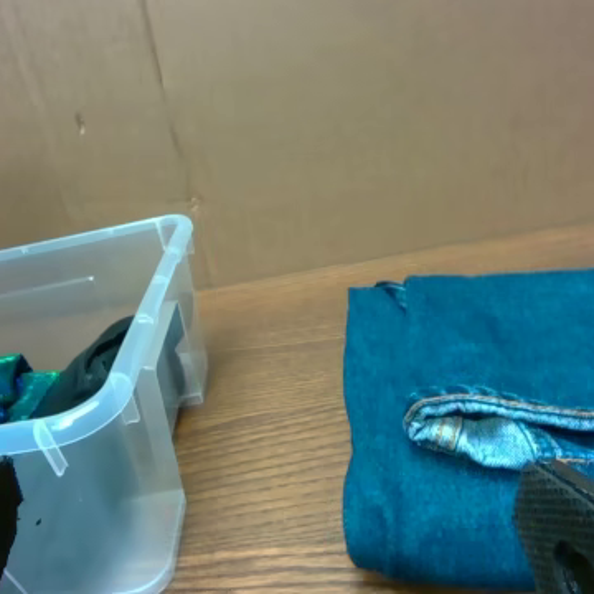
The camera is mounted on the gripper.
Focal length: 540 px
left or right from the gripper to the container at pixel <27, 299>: Left
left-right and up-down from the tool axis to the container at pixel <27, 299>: Left 0.217 meters; down 0.131 meters
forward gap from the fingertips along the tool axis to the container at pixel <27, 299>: 0.361 meters
